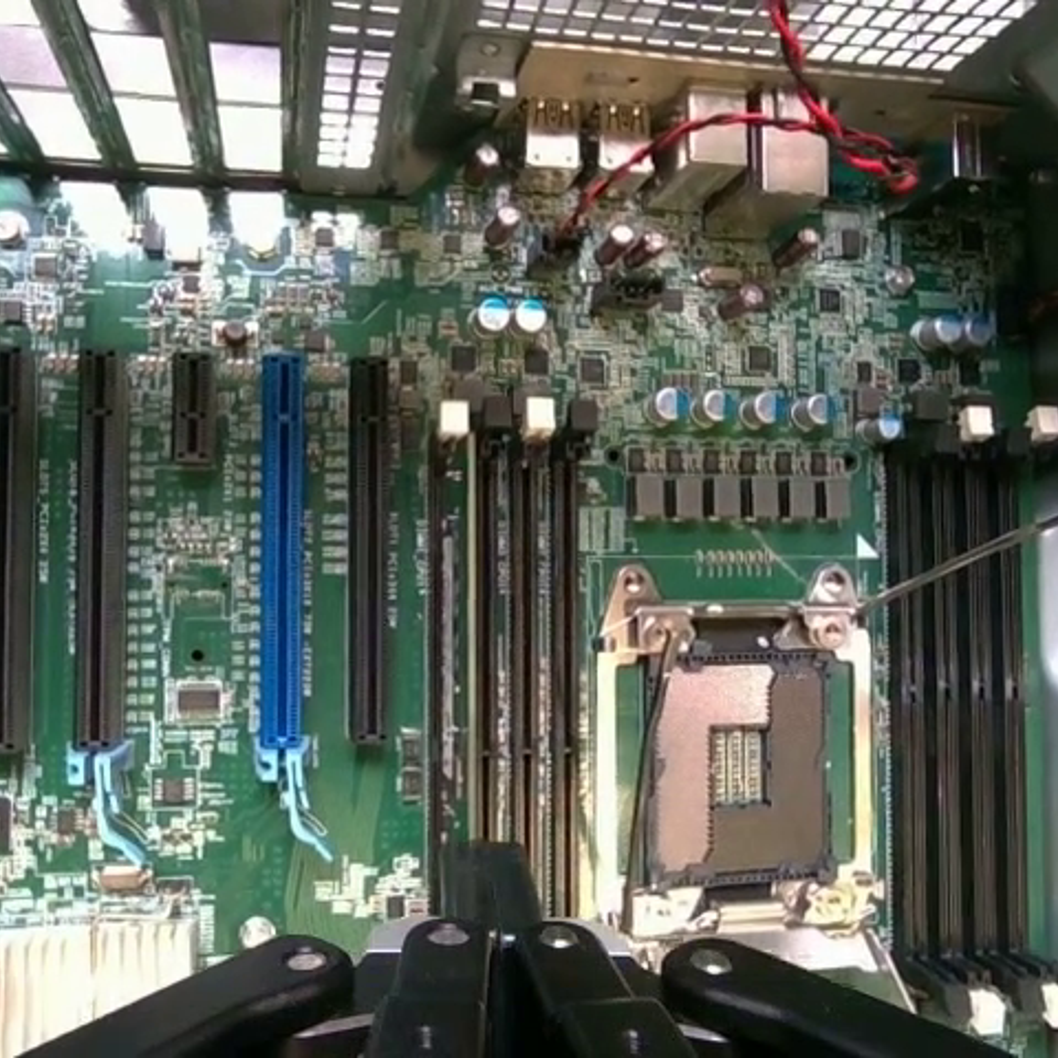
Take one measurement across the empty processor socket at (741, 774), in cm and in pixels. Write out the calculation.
Real span ≈ 5.6 cm
Opposite edges: (741, 662), (741, 882)
Apparent span = 882 - 662 = 220 px
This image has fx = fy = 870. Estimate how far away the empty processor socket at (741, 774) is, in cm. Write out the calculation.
Distance = focal length × real span / apparent span = 870 × 5.6 / 220 = 22.1 cm
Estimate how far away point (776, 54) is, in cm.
18.7
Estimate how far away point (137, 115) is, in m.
0.180
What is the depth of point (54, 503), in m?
0.200
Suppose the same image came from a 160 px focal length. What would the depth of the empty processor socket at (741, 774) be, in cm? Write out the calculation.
Distance = focal length × real span / apparent span = 160 × 5.6 / 220 = 4.1 cm
